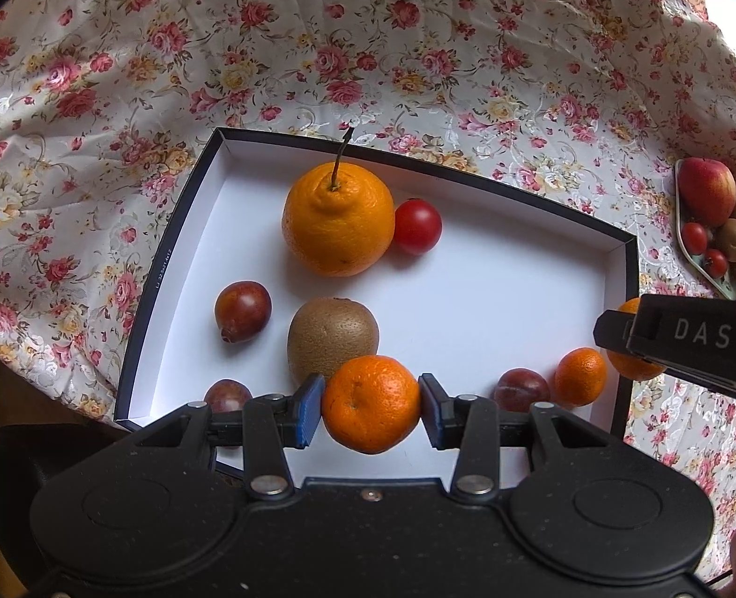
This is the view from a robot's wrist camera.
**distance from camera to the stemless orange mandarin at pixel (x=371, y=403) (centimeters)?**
12.6

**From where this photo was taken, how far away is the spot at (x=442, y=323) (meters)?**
0.227

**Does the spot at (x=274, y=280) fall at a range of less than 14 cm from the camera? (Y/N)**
N

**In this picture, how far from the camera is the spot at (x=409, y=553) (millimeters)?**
44

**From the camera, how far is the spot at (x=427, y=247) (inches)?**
8.7

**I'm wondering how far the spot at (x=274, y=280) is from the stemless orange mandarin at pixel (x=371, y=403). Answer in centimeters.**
13.5

